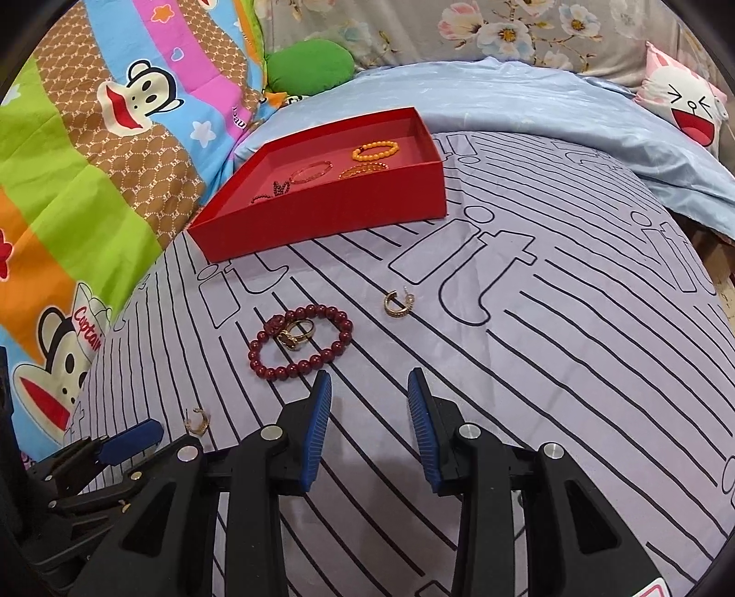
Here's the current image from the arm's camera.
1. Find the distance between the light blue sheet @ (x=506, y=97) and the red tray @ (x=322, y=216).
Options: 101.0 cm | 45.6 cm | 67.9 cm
45.6 cm
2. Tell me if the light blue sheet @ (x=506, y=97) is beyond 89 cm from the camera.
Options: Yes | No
No
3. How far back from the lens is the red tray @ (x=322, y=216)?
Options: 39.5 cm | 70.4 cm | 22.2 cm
22.2 cm
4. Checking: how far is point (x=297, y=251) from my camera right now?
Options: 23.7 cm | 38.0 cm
23.7 cm
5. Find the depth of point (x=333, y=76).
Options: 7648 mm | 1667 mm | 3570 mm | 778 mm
778 mm
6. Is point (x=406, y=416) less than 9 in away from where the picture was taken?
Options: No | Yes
Yes
